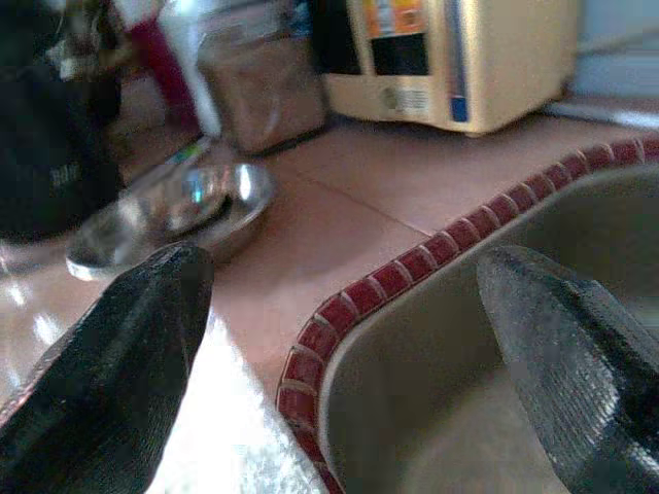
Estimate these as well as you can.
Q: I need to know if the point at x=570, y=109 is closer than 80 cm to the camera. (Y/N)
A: Y
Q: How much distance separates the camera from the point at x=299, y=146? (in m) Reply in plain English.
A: The z-distance from the camera to the point at x=299, y=146 is 0.459 m.
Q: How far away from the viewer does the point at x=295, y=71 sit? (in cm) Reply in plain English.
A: From the viewpoint of this photo, the point at x=295, y=71 is 43.0 cm away.
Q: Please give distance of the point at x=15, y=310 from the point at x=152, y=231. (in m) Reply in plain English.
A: In the real scene, the point at x=15, y=310 and the point at x=152, y=231 are separated by 0.122 m, point to point.
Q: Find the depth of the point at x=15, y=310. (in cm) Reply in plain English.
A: From the viewpoint of this photo, the point at x=15, y=310 is 32.0 cm away.
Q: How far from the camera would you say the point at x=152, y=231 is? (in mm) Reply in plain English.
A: The camera sees the point at x=152, y=231 at a depth of 331 mm.
